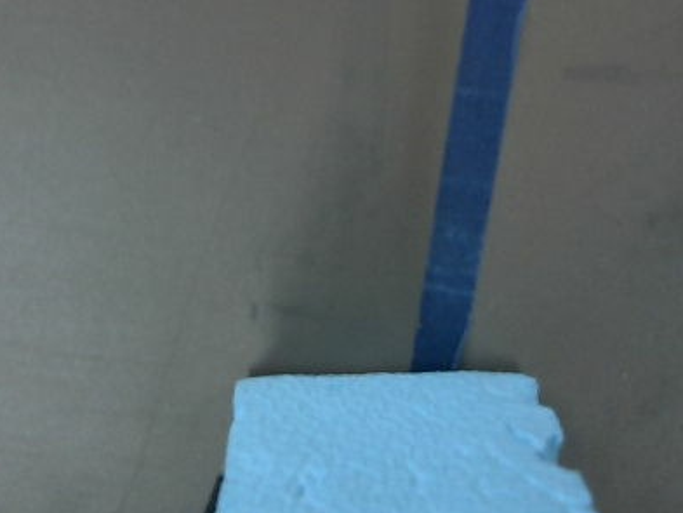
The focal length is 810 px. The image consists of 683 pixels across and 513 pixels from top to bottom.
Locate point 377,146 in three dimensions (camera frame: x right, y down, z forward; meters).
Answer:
(0.007, -0.020, 0.147)

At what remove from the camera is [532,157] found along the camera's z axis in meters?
0.148

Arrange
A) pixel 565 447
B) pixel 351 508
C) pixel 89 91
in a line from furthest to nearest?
pixel 565 447 → pixel 89 91 → pixel 351 508

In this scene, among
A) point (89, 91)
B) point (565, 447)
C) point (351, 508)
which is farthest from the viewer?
point (565, 447)

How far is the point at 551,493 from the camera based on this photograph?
0.399 feet

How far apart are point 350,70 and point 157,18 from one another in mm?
35

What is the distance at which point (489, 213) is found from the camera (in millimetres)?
151

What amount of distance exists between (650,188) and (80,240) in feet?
0.351

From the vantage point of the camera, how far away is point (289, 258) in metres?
0.154

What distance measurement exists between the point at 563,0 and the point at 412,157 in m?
0.038

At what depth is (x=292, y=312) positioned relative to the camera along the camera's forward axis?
6.17 inches

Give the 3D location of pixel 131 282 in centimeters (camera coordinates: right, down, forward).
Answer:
(-4.0, 0.5, 15.5)

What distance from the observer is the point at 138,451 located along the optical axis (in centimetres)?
16.6

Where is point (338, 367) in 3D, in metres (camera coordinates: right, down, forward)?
(-0.001, 0.022, 0.160)

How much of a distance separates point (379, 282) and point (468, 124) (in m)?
0.034

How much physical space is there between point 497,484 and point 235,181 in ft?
0.228

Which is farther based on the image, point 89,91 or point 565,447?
point 565,447

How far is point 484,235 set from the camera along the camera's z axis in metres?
0.152

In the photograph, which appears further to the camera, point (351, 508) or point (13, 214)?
point (13, 214)

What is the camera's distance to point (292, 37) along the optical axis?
141 mm

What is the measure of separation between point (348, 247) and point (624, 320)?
0.055 metres

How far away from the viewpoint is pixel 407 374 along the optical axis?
0.505 ft

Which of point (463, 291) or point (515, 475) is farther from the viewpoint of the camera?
point (463, 291)
